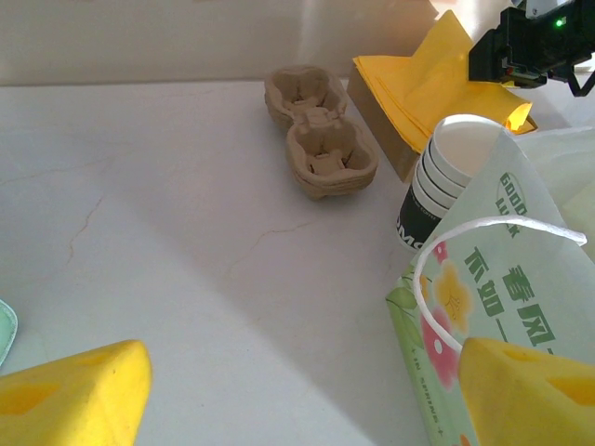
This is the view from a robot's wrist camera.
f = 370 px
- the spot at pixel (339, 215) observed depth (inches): 19
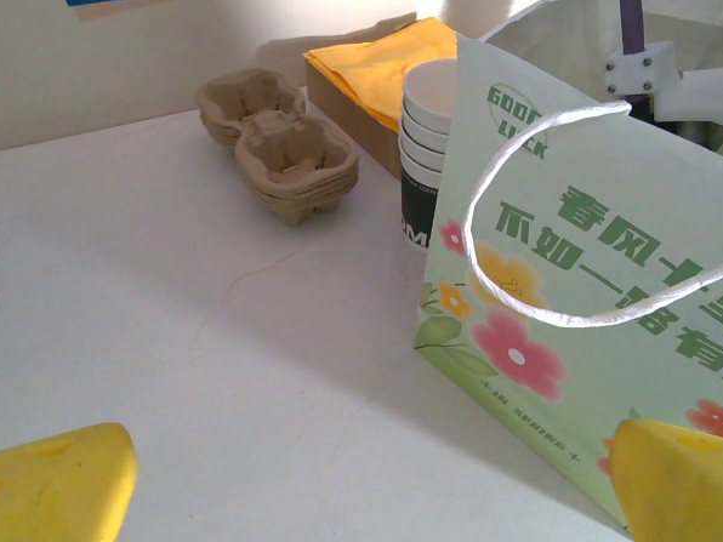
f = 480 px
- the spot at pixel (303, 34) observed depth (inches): 25
